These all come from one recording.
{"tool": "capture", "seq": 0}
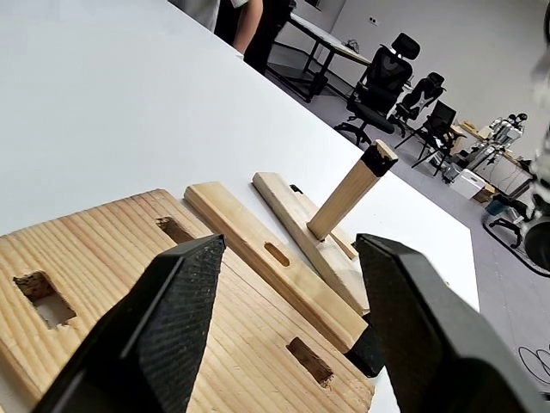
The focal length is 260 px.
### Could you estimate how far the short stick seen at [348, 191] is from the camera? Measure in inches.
~10.1 inches

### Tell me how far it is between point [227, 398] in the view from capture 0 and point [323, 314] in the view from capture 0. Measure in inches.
~4.0 inches

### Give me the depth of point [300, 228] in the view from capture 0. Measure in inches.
~11.6 inches

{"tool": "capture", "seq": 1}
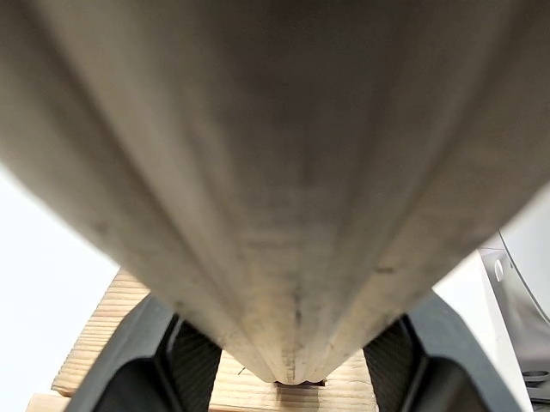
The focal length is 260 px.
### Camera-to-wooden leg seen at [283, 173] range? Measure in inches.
~1.4 inches

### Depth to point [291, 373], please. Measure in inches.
~3.4 inches

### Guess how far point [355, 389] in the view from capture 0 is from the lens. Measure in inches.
~7.0 inches

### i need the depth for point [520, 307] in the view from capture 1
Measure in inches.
~9.1 inches

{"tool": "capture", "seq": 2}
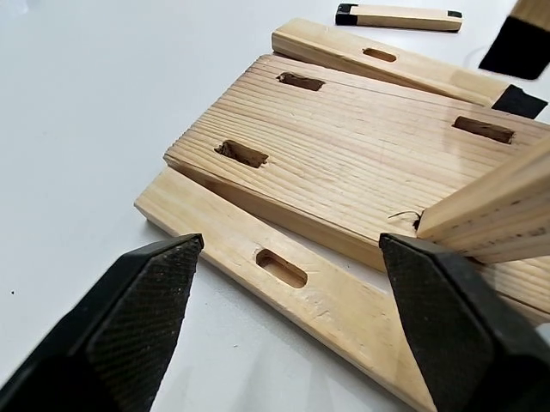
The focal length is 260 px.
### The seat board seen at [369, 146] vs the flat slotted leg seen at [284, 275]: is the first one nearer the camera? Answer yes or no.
no

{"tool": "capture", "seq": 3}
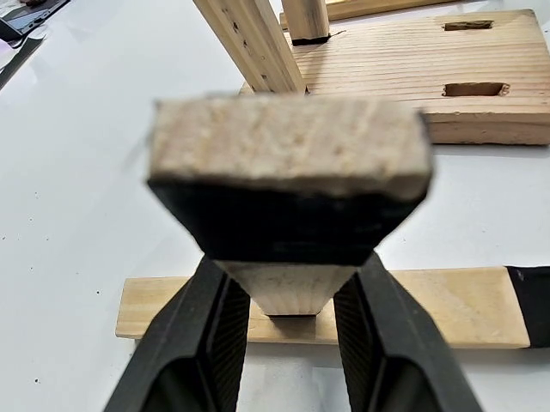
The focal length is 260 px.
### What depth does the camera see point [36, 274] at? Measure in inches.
~8.7 inches

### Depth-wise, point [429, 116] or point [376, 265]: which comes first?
point [376, 265]

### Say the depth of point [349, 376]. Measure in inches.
~2.9 inches

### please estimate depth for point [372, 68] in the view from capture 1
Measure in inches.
~1.2 inches

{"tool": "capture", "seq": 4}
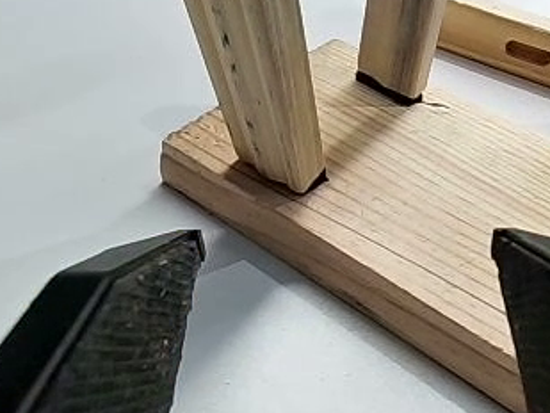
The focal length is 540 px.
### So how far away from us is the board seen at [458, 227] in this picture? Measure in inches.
~8.5 inches

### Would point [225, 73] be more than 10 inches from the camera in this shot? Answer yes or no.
no

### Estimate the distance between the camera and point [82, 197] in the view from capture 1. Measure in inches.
~1.5 inches

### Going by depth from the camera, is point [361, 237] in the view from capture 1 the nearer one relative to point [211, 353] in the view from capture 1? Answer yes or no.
yes

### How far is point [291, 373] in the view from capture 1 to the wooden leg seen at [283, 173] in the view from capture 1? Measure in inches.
~3.0 inches

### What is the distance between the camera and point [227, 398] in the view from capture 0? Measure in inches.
~5.6 inches

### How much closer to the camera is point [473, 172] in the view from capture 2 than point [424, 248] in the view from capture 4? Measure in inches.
2.0 inches

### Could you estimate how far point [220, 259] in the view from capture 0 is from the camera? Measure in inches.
~3.9 inches

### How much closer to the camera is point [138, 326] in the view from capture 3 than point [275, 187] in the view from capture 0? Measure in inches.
7.0 inches

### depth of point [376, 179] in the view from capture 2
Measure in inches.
~6.2 inches

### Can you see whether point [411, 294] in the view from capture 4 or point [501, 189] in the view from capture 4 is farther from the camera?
point [501, 189] in the view from capture 4

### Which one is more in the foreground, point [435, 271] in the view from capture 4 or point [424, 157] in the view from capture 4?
point [435, 271] in the view from capture 4

